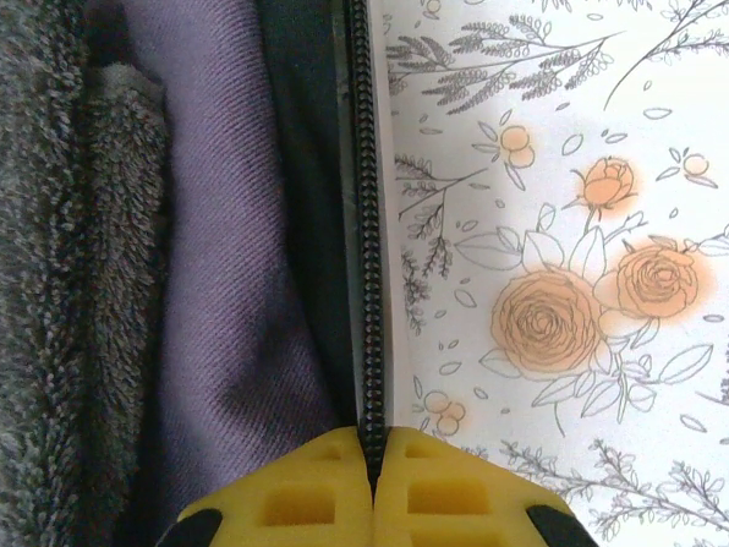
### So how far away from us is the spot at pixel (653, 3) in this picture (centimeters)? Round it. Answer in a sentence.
I'd estimate 18 centimetres.

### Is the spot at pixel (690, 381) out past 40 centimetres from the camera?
no

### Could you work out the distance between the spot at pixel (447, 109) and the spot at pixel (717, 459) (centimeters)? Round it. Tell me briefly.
~16 centimetres

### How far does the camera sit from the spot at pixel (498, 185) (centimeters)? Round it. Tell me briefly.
Approximately 19 centimetres.

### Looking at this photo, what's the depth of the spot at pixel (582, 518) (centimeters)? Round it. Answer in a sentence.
The camera is 17 centimetres from the spot at pixel (582, 518).

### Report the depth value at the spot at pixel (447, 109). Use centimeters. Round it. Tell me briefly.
Looks like 19 centimetres.

